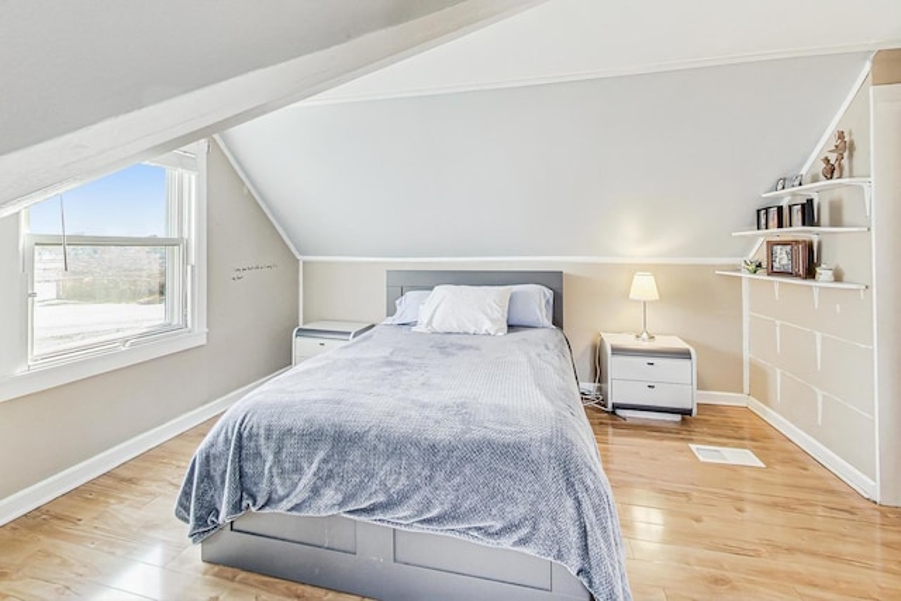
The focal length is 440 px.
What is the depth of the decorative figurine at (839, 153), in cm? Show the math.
Edge pixels: (839, 129), (829, 180)
Physical size ≈ 27.9 cm
Size in the image = √((839 - 829)² + (180 - 129)²) = 52 px
Depth = focal length × physical size / size in the image = 440 × 27.9 / 52 = 236.1 cm
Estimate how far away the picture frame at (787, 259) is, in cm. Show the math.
Edge pixels: (766, 259), (813, 259)
Physical size ≈ 29.4 cm
Size in the image = 813 - 766 = 47 px
Depth = focal length × physical size / size in the image = 440 × 29.4 / 47 = 275.2 cm
